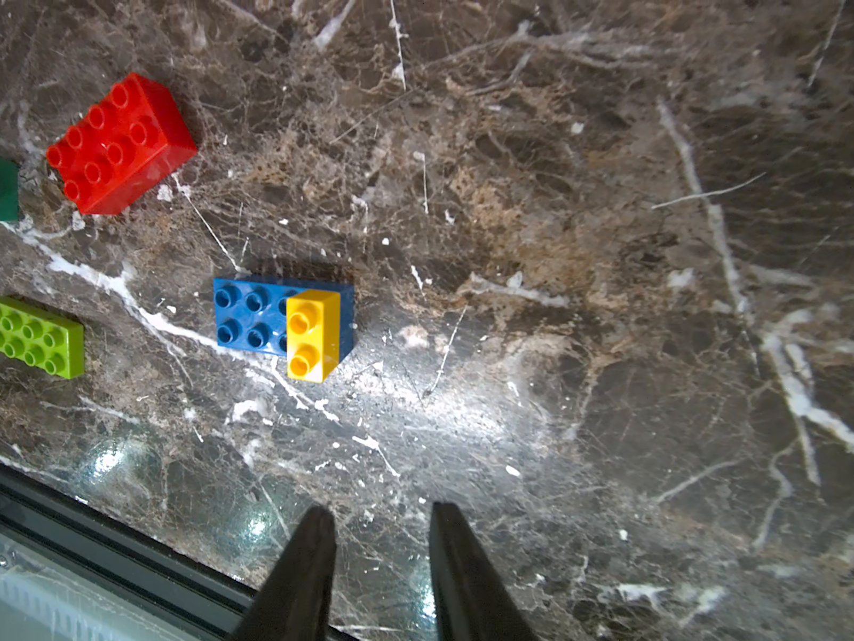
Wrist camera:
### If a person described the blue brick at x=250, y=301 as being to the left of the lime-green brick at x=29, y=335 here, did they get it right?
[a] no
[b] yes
a

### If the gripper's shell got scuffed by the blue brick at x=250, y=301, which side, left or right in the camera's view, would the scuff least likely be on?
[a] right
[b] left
a

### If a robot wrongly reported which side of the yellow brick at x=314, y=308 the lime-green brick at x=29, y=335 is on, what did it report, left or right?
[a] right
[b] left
a

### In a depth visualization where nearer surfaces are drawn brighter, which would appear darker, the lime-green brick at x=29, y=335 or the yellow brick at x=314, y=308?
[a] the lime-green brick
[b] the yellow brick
a

